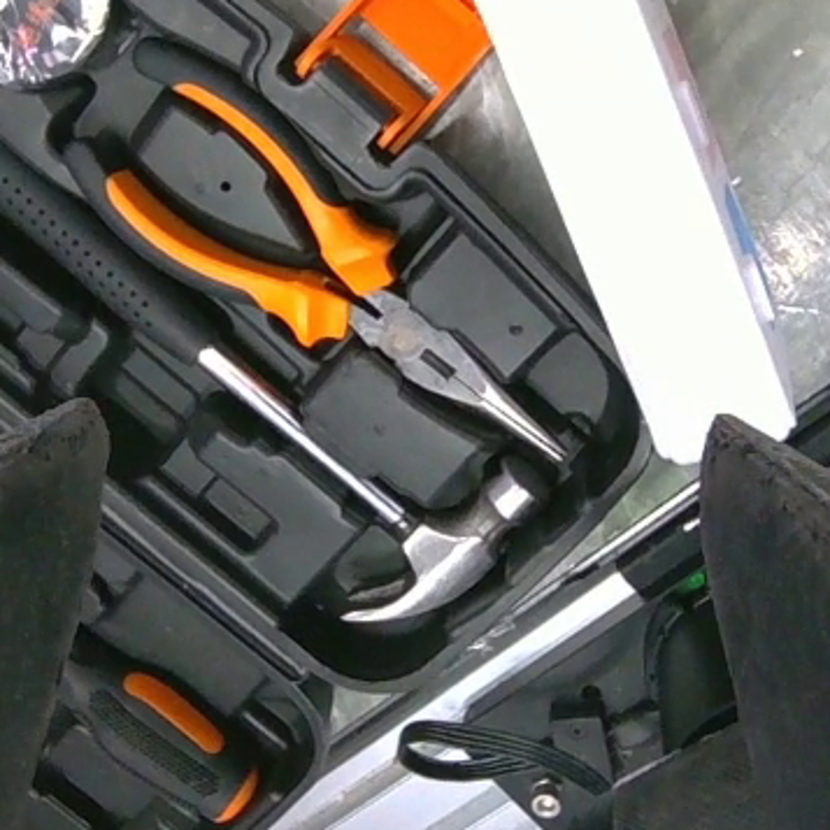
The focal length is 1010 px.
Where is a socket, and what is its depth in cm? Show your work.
Position in the image: (600, 142)
Edges: (520, 114), (663, 56)
Apparent span = √((663 − 520)² + (114 − 56)²) = 154 px
Actual span ≈ 3.0 cm
Depth = focal length × actual span / apparent span = 1010 × 3.0 / 154 = 19.7 cm
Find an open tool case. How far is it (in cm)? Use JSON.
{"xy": [45, 326], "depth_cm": 29.7}
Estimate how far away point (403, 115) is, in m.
0.262
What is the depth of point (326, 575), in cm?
31.3
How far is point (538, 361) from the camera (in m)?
0.290
